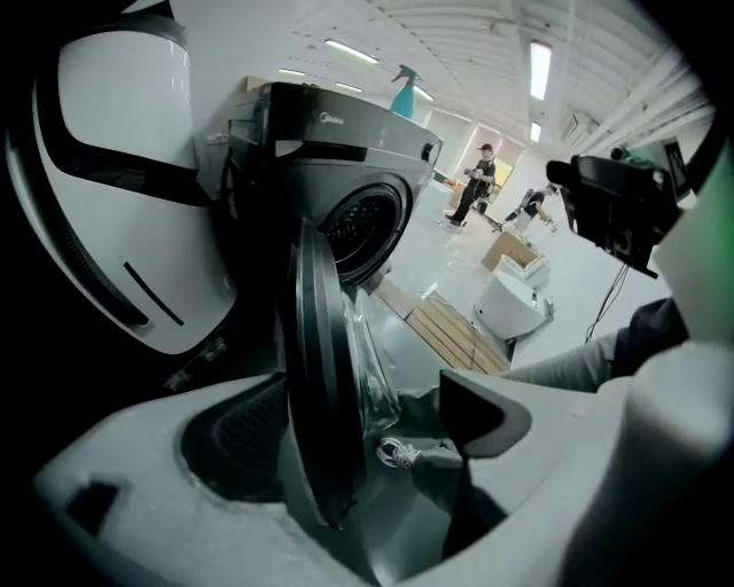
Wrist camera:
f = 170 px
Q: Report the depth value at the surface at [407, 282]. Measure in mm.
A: That's 1674mm.
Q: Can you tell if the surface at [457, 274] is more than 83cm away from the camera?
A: yes
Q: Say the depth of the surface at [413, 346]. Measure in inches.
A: Around 35.8in.
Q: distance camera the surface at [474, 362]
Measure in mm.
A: I'd estimate 1041mm.
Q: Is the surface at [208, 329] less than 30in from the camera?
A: yes
